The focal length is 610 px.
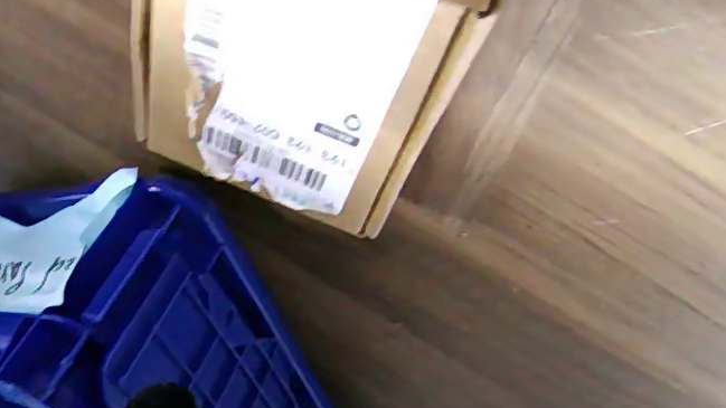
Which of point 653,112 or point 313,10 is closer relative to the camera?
point 313,10

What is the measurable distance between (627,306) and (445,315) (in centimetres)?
8.2

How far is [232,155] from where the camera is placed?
24.6cm

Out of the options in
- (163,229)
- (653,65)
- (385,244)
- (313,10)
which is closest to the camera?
(313,10)

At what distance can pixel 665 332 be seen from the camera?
302 mm

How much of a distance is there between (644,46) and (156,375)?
0.703 feet

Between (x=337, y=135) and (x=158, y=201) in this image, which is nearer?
(x=337, y=135)

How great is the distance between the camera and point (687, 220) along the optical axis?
0.26 m

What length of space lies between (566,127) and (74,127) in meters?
0.23

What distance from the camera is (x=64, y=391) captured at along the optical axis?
0.22 meters

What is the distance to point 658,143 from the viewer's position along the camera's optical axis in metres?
0.24

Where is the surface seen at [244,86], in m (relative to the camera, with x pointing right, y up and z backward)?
(-0.042, 0.041, -0.218)

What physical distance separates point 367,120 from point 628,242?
0.403 ft

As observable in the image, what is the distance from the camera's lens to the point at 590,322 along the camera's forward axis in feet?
1.02

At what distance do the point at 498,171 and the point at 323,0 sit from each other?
0.365ft

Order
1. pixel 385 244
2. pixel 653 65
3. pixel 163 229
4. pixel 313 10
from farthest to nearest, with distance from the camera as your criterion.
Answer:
pixel 385 244
pixel 163 229
pixel 653 65
pixel 313 10

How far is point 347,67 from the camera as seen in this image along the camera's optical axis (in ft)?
0.68

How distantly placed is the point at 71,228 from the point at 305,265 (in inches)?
5.15

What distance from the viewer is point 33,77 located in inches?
11.77

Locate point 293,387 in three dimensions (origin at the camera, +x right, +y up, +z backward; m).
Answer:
(-0.043, -0.114, -0.375)

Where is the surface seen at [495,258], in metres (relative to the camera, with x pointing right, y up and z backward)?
(0.057, -0.026, -0.302)

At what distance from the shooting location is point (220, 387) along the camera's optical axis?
0.30 meters

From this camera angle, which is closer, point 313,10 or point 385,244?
point 313,10
